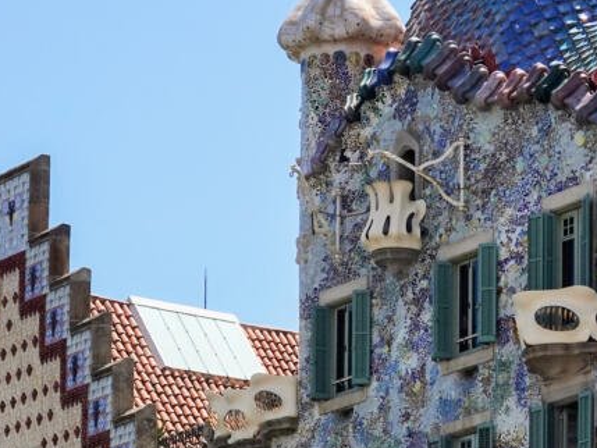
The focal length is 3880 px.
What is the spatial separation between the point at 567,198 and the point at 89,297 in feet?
47.9

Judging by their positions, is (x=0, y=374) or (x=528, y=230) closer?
(x=528, y=230)

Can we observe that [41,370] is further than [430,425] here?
Yes

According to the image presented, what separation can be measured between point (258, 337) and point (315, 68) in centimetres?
1026

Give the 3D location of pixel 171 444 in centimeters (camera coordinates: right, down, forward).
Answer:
(-214, 372, 6546)

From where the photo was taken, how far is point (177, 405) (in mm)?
66906

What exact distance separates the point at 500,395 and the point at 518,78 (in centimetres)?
473

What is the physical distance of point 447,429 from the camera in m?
57.9

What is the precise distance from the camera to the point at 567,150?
185 ft

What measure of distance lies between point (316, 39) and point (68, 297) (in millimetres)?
8091

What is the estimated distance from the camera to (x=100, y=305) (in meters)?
69.2

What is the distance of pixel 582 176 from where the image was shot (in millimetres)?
56095

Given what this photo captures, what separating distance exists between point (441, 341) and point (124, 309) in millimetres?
12251

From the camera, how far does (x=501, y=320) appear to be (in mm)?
57168

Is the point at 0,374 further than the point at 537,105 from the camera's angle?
Yes

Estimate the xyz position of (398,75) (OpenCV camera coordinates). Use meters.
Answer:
(1.56, -2.31, 60.62)

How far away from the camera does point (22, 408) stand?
227 ft

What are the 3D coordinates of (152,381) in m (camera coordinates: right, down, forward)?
(-2.53, 2.73, 67.16)

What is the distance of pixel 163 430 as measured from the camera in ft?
216

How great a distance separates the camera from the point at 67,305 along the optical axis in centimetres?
6841

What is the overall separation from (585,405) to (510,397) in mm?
2127
